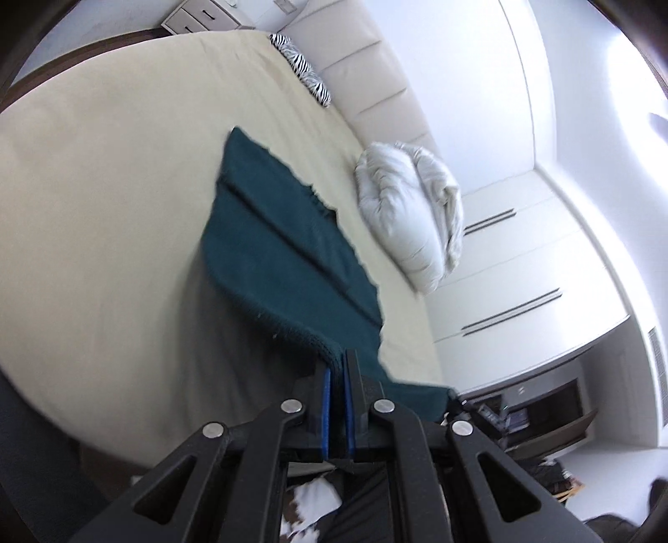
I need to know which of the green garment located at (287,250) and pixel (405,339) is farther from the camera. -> Pixel (405,339) is more distant.
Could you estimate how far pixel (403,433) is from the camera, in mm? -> The depth is 65 mm.
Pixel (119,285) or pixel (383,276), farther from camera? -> Looks like pixel (383,276).
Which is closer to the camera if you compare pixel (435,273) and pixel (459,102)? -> Pretty sure it's pixel (435,273).
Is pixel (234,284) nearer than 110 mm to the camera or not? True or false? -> False.
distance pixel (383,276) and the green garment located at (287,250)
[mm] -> Just about 543 mm.
